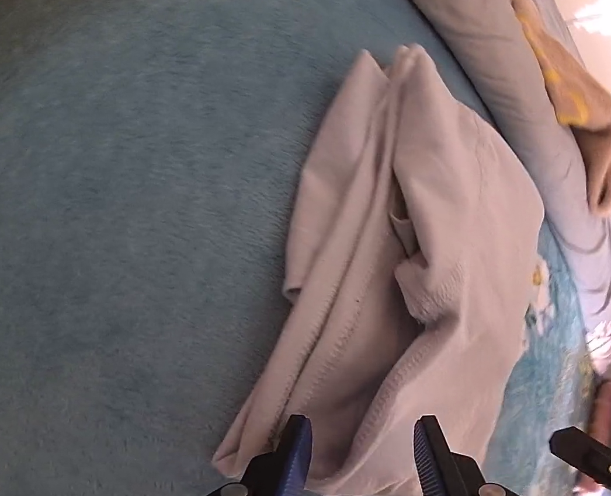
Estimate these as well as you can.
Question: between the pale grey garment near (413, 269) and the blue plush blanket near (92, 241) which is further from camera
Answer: The pale grey garment.

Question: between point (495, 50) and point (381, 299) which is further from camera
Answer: Point (495, 50).

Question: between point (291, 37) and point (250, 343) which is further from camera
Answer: Point (291, 37).

